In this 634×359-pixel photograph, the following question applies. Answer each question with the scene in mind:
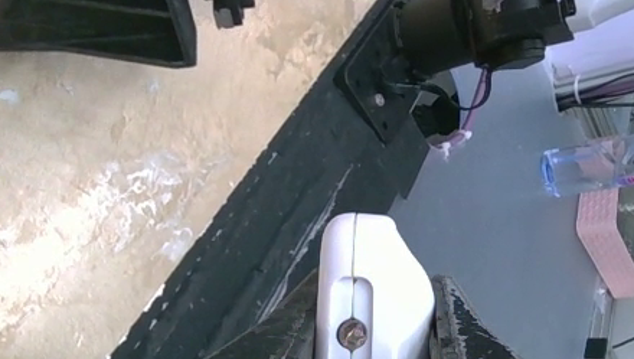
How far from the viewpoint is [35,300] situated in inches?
10.91

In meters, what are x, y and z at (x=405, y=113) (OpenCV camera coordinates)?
(0.073, -0.054, 0.499)

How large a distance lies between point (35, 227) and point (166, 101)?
9.2 centimetres

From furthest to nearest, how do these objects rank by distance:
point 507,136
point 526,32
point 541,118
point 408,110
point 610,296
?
point 610,296, point 541,118, point 507,136, point 408,110, point 526,32

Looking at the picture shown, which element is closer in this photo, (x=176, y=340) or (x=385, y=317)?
(x=385, y=317)

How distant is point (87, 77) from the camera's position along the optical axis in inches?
12.15

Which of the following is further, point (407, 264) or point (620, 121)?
point (620, 121)

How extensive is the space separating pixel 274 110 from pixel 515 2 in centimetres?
18.0

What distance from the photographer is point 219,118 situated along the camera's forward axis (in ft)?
1.19

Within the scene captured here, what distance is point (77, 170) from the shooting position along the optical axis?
299 millimetres

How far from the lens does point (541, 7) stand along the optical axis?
40.3 centimetres

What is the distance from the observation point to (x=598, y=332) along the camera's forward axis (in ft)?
2.54

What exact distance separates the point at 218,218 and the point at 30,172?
0.325 feet

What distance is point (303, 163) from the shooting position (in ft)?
1.34

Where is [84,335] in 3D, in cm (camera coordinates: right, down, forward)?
(-10.0, 6.8, 28.9)

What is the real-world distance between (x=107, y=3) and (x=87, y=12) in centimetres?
1.1

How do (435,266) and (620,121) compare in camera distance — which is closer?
(435,266)

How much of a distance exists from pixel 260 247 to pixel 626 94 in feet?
1.93

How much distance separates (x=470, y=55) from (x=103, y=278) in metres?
0.31

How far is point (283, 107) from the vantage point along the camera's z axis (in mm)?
402

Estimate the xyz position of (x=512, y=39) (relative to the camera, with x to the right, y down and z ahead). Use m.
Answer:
(0.137, -0.098, 0.419)

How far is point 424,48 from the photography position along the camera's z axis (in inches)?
18.90

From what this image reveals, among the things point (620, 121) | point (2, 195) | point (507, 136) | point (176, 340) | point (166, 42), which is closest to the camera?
point (166, 42)
